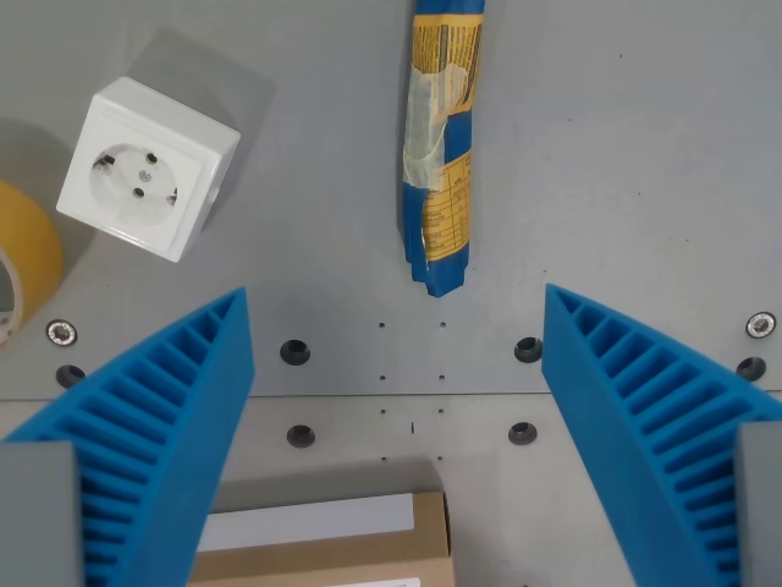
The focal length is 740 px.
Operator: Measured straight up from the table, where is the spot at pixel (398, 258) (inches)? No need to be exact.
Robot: 0 inches
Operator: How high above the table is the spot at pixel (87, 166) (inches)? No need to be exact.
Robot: 2 inches
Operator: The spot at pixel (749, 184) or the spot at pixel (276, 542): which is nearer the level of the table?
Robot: The spot at pixel (749, 184)
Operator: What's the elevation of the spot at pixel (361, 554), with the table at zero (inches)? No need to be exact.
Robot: 2 inches
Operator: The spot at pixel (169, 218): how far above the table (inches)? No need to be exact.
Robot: 2 inches
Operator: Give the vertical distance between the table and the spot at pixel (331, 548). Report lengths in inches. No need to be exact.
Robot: 2 inches
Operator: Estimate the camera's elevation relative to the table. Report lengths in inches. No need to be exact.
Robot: 15 inches
